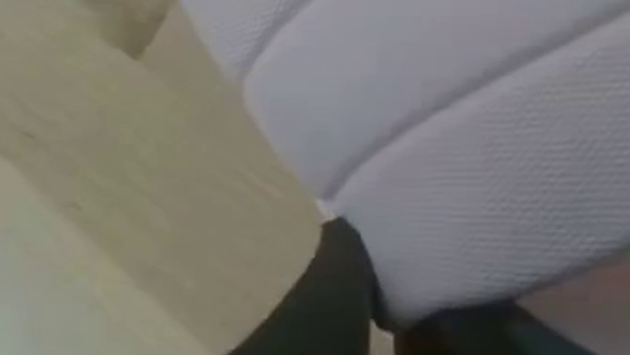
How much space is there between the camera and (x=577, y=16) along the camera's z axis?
0.244 feet

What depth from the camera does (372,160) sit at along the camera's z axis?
92mm

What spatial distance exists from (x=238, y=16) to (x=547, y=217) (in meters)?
0.06

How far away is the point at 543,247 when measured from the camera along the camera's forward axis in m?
0.08

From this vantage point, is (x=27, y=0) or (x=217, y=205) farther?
(x=27, y=0)

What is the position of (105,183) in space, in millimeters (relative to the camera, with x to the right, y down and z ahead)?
(-55, 1, 163)

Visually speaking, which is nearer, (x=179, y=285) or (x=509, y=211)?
(x=509, y=211)

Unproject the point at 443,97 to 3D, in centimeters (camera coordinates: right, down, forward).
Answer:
(1.7, -1.1, 8.3)

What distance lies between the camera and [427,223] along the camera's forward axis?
84mm

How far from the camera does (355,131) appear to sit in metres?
0.09

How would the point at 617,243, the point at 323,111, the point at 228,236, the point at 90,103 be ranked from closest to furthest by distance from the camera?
1. the point at 617,243
2. the point at 323,111
3. the point at 228,236
4. the point at 90,103

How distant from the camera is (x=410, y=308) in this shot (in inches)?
3.46

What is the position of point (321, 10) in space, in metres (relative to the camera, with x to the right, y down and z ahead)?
(0.001, -0.026, 0.095)

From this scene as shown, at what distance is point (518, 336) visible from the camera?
0.07 m

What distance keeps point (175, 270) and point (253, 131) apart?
0.04 m

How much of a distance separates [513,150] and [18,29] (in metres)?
0.16

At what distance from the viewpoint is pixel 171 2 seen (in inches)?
6.43

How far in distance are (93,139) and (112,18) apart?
0.03 m

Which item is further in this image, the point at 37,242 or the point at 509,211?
the point at 37,242

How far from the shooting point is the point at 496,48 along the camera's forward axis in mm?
79

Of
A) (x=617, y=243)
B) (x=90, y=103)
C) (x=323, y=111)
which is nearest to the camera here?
(x=617, y=243)

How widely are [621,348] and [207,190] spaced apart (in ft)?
0.31
